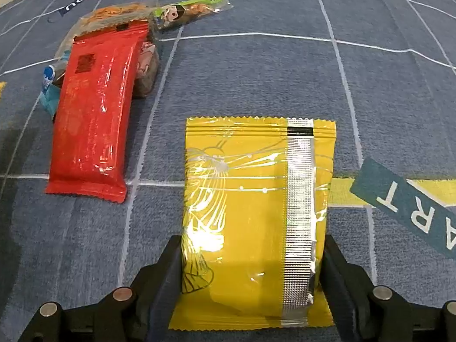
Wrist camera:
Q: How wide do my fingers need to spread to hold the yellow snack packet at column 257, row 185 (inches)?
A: Roughly 2.4 inches.
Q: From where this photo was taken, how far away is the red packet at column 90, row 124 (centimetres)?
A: Roughly 13.2 centimetres.
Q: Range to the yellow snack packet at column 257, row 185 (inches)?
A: Roughly 4.5 inches.
